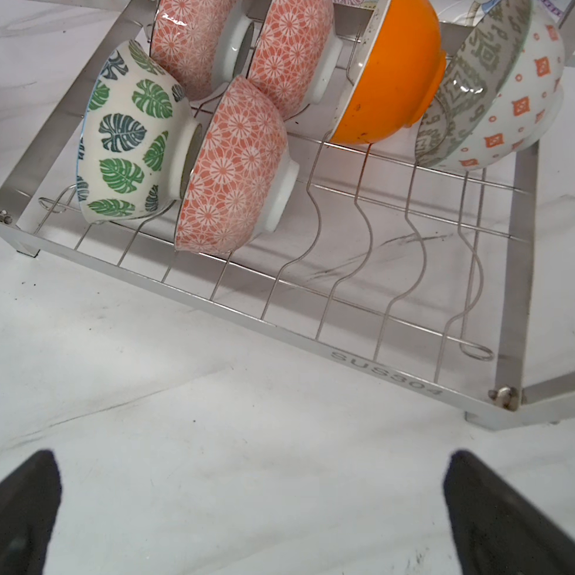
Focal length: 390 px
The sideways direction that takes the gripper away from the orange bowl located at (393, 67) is left.
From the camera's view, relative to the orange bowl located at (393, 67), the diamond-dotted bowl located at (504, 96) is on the right.
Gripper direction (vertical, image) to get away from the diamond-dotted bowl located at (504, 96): down.
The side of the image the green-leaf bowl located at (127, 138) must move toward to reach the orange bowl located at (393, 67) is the right.
